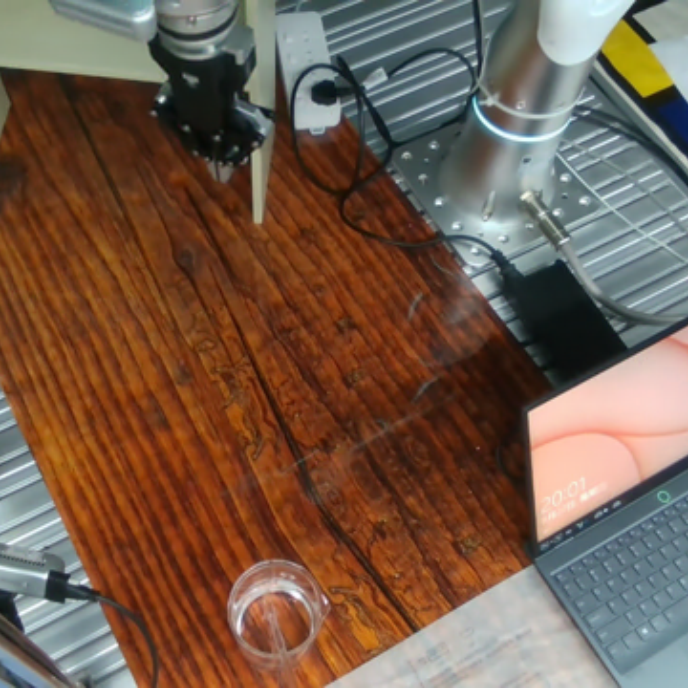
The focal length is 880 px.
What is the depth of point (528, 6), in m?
0.925
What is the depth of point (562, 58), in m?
0.962
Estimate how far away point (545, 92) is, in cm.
100.8
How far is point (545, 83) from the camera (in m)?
0.996
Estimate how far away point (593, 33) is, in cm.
93.8
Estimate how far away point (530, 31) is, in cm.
94.6
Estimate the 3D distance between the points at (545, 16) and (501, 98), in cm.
14.4
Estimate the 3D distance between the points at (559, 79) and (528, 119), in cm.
6.7
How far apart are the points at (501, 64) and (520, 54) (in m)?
0.035
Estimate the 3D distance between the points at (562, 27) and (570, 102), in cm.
14.3
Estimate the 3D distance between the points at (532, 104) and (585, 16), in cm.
13.5
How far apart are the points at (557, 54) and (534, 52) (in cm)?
2.4
